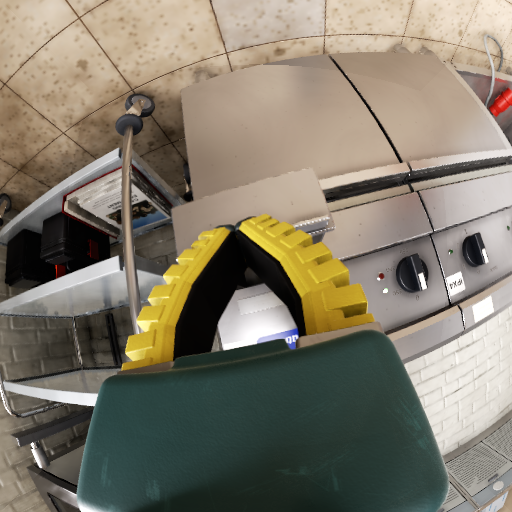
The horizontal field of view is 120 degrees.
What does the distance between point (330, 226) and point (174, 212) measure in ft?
0.45

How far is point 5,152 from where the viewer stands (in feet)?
1.63

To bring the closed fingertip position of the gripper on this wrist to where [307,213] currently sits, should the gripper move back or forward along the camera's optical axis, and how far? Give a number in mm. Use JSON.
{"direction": "forward", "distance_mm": 52}

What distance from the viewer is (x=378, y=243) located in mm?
355

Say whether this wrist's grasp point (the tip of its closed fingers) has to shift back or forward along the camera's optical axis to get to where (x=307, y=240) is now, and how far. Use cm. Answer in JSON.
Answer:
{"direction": "back", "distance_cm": 4.0}

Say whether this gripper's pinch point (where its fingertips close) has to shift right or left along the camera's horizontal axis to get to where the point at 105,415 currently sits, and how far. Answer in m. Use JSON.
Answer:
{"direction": "left", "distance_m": 0.029}

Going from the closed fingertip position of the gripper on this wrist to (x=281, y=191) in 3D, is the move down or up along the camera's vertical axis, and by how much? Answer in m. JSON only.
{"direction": "up", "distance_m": 0.048}

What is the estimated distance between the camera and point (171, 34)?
422 millimetres

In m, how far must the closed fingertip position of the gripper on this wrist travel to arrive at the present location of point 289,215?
0.07

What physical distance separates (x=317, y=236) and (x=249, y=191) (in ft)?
0.31

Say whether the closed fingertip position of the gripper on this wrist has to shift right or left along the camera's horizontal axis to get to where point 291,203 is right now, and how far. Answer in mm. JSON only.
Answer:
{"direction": "right", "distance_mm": 37}

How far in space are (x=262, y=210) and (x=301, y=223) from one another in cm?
4.1

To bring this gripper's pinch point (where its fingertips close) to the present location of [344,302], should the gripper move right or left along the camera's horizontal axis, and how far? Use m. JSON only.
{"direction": "right", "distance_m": 0.034}

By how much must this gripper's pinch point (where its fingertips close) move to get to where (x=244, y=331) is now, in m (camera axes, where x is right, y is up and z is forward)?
(-0.010, -0.126, 0.234)

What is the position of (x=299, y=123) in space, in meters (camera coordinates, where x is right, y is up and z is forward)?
(0.086, 0.262, 0.429)

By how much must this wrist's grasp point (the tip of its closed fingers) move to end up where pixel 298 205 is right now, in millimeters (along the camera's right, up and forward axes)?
(43, 35, 54)

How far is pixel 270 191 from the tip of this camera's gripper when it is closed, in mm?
79

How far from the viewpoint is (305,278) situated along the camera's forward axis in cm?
8.1

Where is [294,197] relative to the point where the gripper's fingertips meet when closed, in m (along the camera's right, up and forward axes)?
(0.040, 0.042, 0.056)

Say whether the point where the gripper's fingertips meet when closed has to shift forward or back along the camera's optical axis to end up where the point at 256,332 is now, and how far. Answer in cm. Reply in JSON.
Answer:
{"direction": "forward", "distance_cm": 23.1}
